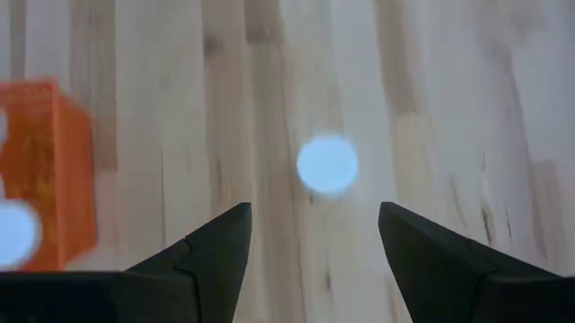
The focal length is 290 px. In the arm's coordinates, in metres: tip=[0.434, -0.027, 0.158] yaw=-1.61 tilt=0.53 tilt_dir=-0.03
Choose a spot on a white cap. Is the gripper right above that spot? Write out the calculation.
White cap: pixel (327, 165)
Spot straight below the gripper: (299, 213)
Offset right in the picture ≈ 0.018 m
Offset up in the picture ≈ 0.034 m
Picture right, in the arm's axes = (cos(yaw), sin(yaw)) = (cos(-1.61), sin(-1.61)) = (-0.039, -0.999)
Picture up, in the arm's axes = (-sin(yaw), cos(yaw)) = (0.999, -0.039)
Move = offset right · picture right + offset up · picture up = 0.018 · (-0.039, -0.999) + 0.034 · (0.999, -0.039) = (0.033, -0.019) m
Target = tip + move = (0.434, -0.027) + (0.033, -0.019) = (0.467, -0.046) m
Length of the move = √(0.033² + (-0.019)²) = 0.038 m
Lined up (within 0.02 m)? 0.038 ≥ 0.02, so no
